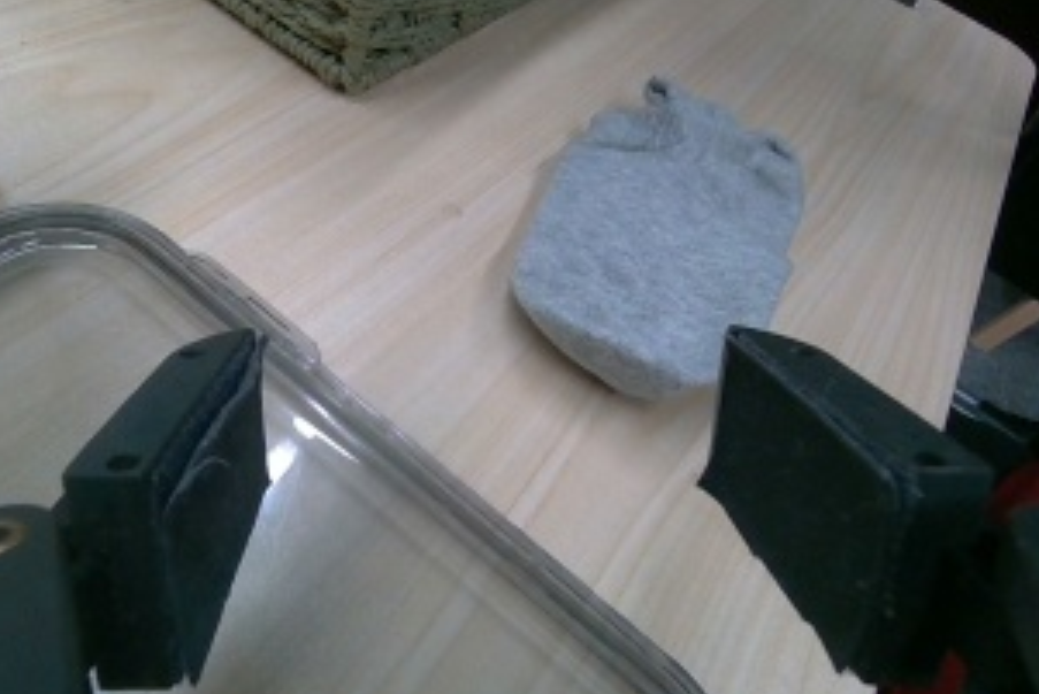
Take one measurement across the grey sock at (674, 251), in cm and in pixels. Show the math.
Actual size ~ 7.2 cm
Opposite edges: (553, 191), (775, 302)
Size in the image = sqrt((775 - 553)**2 + (302 - 191)**2) = 248 px
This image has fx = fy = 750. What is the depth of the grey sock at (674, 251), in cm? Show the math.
Distance = focal length * actual size / size in the image = 750 * 7.2 / 248 = 21.8 cm
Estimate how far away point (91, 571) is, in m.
0.067
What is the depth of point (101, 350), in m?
0.161
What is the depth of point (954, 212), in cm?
29.5
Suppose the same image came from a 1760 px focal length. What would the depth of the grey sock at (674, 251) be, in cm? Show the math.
Distance = focal length * actual size / size in the image = 1760 * 7.2 / 248 = 51.1 cm
